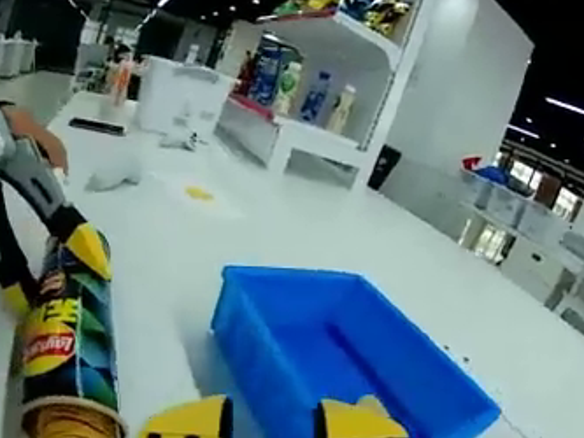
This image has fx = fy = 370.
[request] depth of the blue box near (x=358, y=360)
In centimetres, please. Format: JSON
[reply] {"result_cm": 37.5}
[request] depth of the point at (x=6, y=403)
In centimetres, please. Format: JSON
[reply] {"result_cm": 17.5}
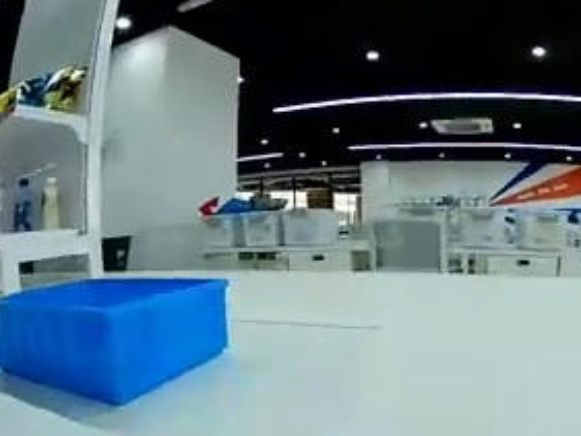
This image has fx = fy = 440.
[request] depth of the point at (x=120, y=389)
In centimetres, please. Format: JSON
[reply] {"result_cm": 28.8}
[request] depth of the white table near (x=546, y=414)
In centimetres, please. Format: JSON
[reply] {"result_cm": 23.3}
